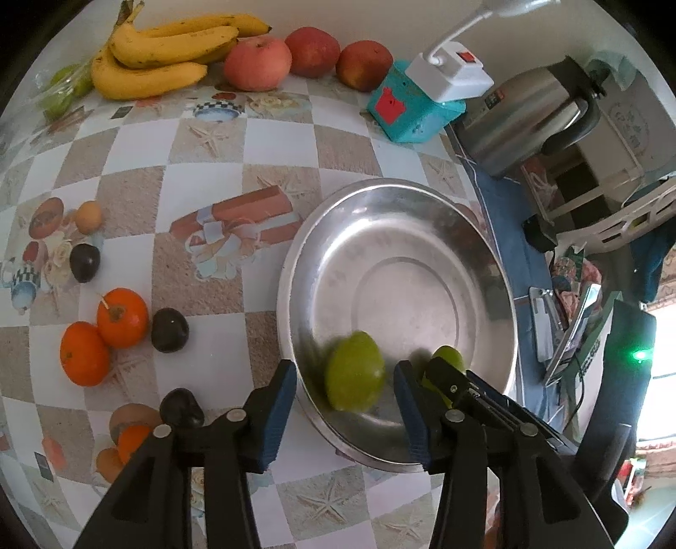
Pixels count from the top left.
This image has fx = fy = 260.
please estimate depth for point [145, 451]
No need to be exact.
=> 2 in.
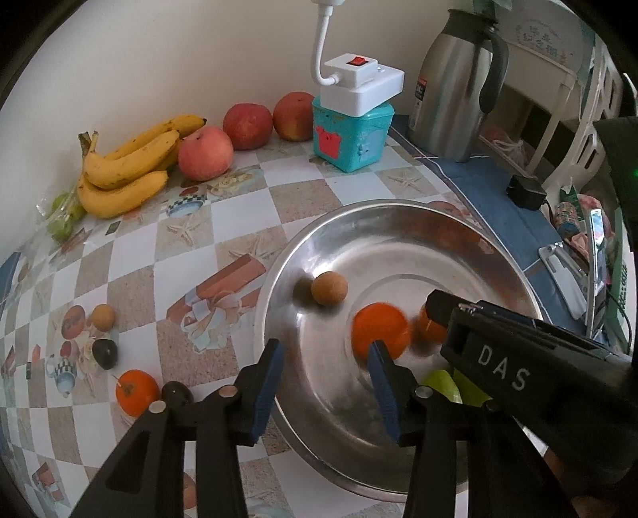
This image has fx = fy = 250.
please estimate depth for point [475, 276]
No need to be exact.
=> 8 in.
